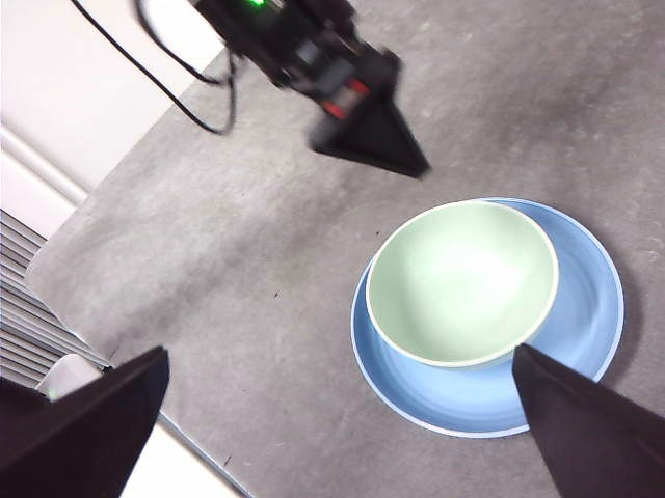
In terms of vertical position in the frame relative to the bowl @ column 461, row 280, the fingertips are further down.
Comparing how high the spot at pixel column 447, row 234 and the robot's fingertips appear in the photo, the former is higher.
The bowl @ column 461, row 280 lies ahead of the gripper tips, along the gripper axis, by 25.5 centimetres.
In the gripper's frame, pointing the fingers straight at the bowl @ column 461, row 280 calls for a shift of 10.2 centimetres to the right and 9.7 centimetres down.
